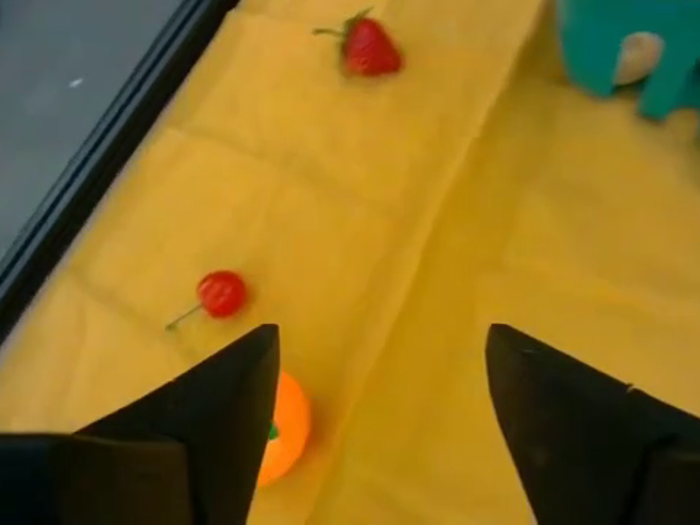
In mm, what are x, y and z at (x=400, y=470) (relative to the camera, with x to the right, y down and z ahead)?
(22, 92, 207)

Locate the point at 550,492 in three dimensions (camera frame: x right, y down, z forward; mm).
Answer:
(32, 37, 75)

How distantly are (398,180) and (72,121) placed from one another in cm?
176.5

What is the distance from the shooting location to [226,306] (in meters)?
0.245

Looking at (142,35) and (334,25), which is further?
(142,35)

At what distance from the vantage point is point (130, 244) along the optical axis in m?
0.295

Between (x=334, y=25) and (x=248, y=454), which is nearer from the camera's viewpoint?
(x=248, y=454)

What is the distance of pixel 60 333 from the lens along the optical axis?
0.918 ft

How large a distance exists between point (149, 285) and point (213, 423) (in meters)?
0.238

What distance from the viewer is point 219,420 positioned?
6.7 centimetres

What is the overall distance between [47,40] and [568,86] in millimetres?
2270

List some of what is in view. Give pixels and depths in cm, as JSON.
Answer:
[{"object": "cherry", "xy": [220, 292], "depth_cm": 24.5}, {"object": "strawberry", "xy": [369, 47], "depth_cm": 28.1}]

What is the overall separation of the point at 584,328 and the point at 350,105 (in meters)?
0.184

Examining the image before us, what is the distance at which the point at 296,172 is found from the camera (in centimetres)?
28.6

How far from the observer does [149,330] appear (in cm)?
26.6

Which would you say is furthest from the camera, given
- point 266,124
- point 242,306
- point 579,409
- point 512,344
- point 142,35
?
point 142,35

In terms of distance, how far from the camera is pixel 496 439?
0.204 metres

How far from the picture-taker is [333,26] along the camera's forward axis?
1.069 feet
